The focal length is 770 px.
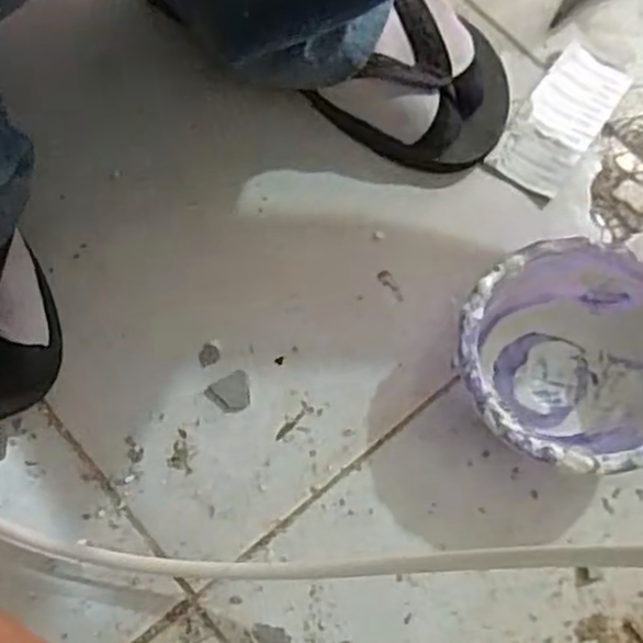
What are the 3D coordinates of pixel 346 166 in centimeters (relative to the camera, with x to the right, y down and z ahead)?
(1.3, -10.0, 53.0)

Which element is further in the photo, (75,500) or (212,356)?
(212,356)

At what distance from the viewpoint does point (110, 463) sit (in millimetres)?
438

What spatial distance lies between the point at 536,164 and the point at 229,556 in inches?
12.76

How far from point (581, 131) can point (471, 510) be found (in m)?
0.265

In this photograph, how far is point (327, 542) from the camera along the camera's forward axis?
0.440 metres

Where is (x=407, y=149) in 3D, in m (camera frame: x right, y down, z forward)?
(0.051, -0.107, 0.522)

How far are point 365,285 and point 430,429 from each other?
9.9 centimetres

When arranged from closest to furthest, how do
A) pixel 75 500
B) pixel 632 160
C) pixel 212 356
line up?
1. pixel 75 500
2. pixel 212 356
3. pixel 632 160

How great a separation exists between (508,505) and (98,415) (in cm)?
25.0

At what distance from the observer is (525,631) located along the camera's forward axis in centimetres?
44.1

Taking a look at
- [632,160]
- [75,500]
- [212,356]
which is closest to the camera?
[75,500]

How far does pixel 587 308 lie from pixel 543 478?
0.107 m

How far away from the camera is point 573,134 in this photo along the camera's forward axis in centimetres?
55.7

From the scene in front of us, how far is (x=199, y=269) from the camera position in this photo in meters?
0.497

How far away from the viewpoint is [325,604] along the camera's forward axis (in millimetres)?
428

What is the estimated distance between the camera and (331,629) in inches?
16.70

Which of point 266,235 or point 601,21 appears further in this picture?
point 601,21

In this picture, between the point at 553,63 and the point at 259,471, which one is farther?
the point at 553,63

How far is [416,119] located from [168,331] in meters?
0.204

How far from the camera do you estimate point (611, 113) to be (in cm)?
56.9

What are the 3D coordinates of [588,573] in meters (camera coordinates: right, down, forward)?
(0.150, 0.145, 0.455)

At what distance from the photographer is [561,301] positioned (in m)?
0.505
